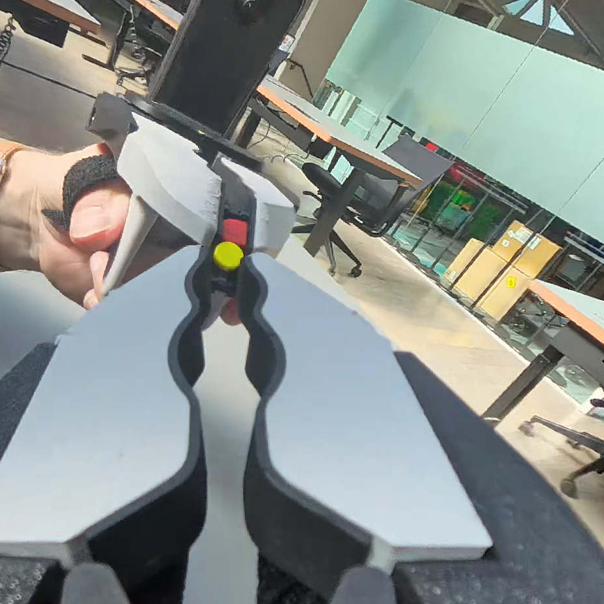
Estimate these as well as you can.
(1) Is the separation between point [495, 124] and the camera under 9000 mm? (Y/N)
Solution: Y
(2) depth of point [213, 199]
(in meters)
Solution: Estimated at 0.144 m.
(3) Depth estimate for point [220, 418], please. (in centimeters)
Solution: Roughly 41.2 cm from the viewpoint.
